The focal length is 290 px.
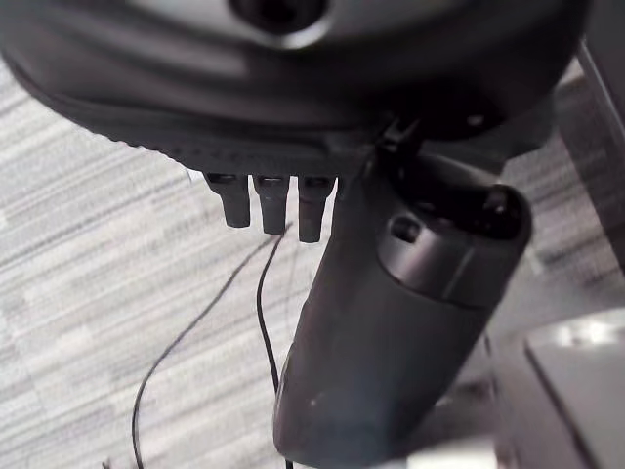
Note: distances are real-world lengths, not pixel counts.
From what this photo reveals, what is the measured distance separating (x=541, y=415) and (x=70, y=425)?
776 millimetres

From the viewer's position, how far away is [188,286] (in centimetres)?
56.5

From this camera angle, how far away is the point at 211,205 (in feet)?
1.882

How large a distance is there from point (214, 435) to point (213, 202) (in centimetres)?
44.3

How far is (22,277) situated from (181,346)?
343 millimetres

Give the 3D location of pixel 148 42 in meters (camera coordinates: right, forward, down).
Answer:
(-0.020, 0.036, -0.025)

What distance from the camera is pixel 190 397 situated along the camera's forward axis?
1.819 feet

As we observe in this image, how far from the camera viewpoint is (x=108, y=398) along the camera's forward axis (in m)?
0.556

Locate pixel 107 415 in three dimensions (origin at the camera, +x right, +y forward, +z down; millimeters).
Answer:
(-387, 554, 327)

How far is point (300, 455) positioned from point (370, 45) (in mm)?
101

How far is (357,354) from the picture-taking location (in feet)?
0.210

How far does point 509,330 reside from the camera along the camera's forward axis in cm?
9.5

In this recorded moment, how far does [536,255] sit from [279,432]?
2.241 feet

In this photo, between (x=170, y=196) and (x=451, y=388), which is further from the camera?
(x=170, y=196)

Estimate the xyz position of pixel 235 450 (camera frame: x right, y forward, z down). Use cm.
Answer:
(-14.2, 55.2, 39.1)

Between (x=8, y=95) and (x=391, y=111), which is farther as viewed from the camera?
(x=8, y=95)

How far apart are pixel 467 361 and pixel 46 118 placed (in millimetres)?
814

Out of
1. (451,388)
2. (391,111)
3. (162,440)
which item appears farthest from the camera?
(162,440)

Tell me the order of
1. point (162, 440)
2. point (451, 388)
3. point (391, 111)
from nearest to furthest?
point (391, 111) < point (451, 388) < point (162, 440)

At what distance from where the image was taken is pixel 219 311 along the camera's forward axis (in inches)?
22.14

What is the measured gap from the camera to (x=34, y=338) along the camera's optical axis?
56.5 cm

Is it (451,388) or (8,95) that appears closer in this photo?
(451,388)

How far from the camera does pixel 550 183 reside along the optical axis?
594mm
